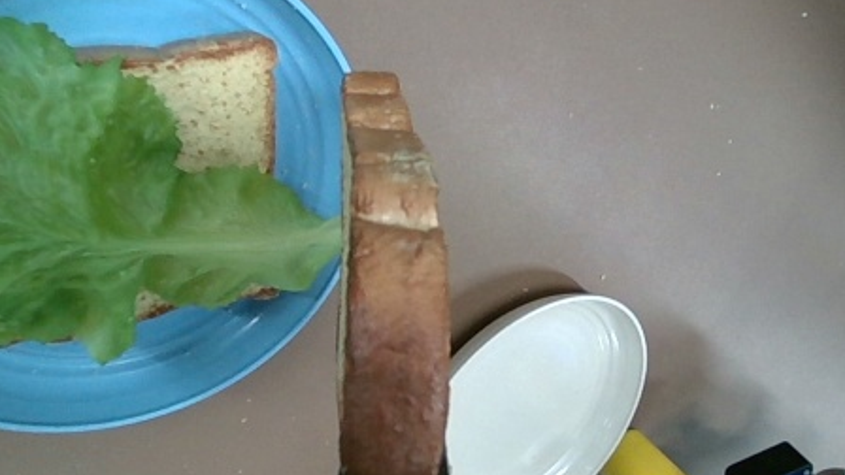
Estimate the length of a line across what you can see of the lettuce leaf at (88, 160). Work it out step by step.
Physical size ≈ 10.2 cm
Opposite edges: (81, 341), (92, 62)
Apparent size = √((92 - 81)² + (341 - 62)²) = 279 px
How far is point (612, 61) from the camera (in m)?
0.414
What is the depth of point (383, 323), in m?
0.121
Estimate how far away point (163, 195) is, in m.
0.263
